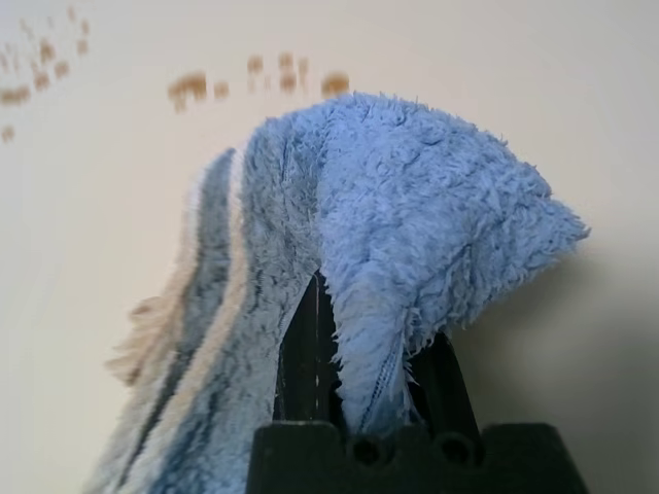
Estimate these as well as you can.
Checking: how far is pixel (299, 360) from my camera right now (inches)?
3.2 inches
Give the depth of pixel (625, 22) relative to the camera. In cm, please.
16.0 centimeters
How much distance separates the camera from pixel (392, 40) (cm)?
18.7 centimeters
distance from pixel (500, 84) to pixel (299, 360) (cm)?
14.2 centimeters
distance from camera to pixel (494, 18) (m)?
0.179 meters
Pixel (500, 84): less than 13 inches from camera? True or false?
true
